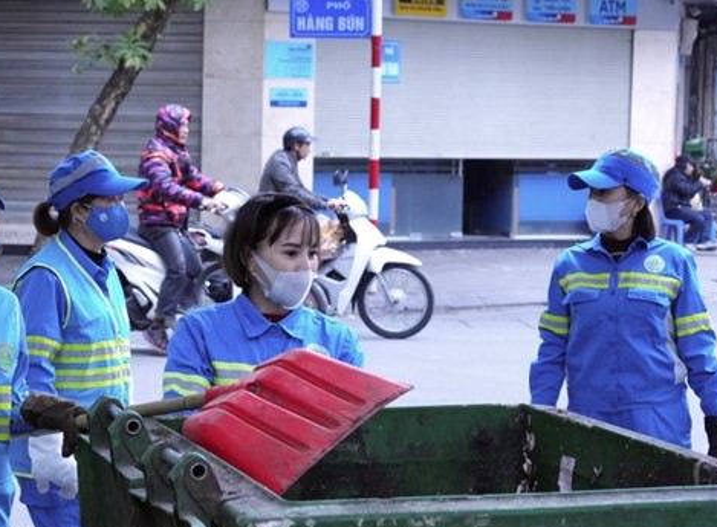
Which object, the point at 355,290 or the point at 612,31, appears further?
the point at 612,31

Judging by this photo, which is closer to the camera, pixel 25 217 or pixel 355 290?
pixel 355 290

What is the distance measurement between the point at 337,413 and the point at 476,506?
1.40ft

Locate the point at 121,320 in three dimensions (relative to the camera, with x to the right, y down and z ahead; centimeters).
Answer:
(-74, 18, 599)

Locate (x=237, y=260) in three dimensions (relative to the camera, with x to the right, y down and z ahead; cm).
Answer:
(-31, -1, 495)

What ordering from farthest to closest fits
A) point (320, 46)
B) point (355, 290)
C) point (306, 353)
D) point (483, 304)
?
point (320, 46), point (483, 304), point (355, 290), point (306, 353)

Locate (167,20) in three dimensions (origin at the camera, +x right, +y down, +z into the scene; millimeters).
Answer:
(-1817, -2312, 18313)

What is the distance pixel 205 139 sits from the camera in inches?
853

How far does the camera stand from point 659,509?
333 centimetres

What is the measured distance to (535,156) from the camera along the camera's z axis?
80.1 feet

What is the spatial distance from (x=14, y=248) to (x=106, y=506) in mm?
18151

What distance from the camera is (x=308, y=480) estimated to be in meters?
4.44

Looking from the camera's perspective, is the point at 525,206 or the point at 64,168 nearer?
the point at 64,168

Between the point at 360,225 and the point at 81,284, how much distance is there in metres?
9.53

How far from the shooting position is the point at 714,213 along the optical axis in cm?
3256

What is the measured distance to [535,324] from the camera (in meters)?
17.4

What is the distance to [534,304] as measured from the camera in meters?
19.4

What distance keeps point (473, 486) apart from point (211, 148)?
1721cm

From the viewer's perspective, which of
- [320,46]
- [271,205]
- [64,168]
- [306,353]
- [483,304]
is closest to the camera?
[306,353]

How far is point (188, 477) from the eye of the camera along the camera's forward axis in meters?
3.29

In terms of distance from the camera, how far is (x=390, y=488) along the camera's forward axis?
449 centimetres

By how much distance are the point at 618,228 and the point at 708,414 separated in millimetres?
671

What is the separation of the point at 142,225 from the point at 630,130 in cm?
1190
